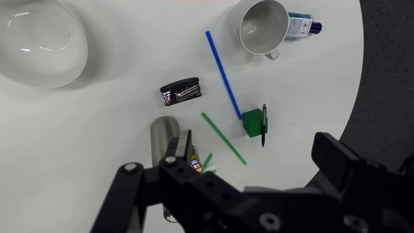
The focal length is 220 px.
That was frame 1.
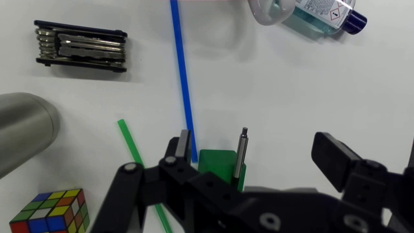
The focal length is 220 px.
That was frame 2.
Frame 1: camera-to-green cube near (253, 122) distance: 56cm
